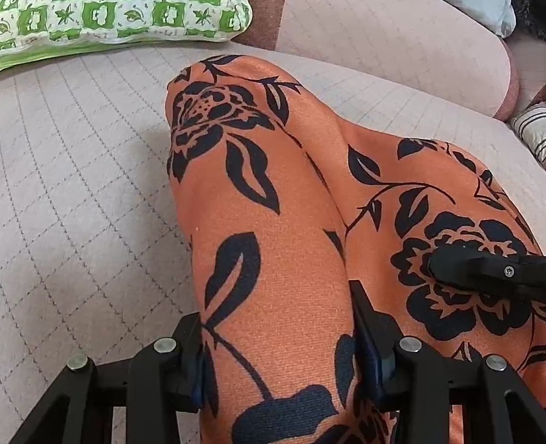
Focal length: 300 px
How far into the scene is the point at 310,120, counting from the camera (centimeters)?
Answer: 17.7 cm.
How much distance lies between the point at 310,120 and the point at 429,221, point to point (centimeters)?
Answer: 9.3 cm.
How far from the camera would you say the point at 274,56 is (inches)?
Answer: 17.9 in.
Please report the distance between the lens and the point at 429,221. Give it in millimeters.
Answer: 144 mm.
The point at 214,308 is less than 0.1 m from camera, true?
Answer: Yes.
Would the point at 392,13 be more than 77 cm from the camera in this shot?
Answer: No.
